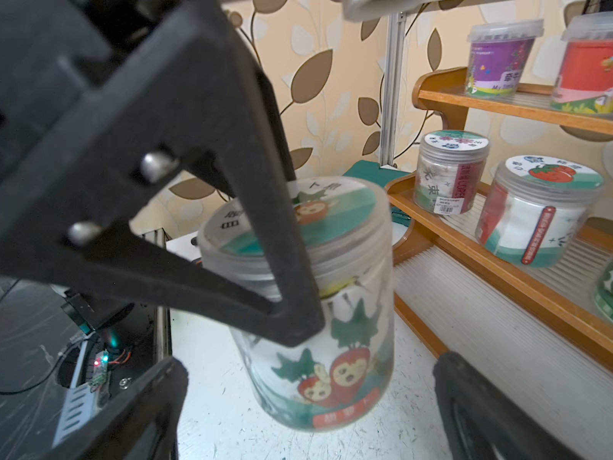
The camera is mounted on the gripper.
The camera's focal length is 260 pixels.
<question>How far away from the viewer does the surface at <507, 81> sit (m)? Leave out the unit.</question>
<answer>0.284</answer>
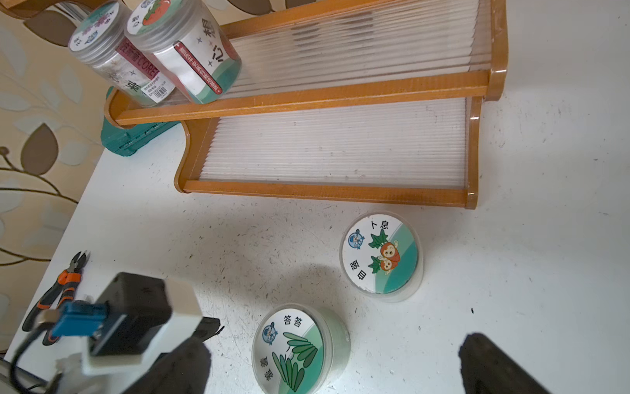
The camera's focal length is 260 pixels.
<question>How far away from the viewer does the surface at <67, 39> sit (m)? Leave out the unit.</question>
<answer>0.672</answer>
